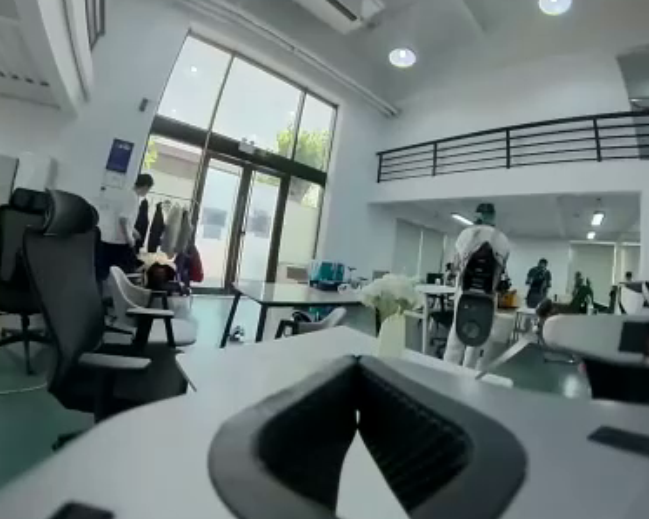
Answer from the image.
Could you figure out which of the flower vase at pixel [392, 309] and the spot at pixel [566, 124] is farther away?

Of the flower vase at pixel [392, 309] and the spot at pixel [566, 124], the more distant from the viewpoint is the spot at pixel [566, 124].

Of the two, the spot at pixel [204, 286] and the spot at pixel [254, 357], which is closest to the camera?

Checking the spot at pixel [204, 286] against the spot at pixel [254, 357], the one with less depth is the spot at pixel [254, 357].

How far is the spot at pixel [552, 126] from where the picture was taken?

From the lens, the spot at pixel [552, 126] is about 2.98 m away.

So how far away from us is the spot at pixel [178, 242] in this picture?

The range from the camera to the spot at pixel [178, 242] is 3.46 m.

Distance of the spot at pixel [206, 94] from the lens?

The spot at pixel [206, 94] is at a depth of 3.75 m.

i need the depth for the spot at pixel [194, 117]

The distance from the camera to the spot at pixel [194, 117] is 3.70 m.

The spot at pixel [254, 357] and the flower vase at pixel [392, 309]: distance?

The straight-line distance between the spot at pixel [254, 357] and the flower vase at pixel [392, 309] is 0.43 m.

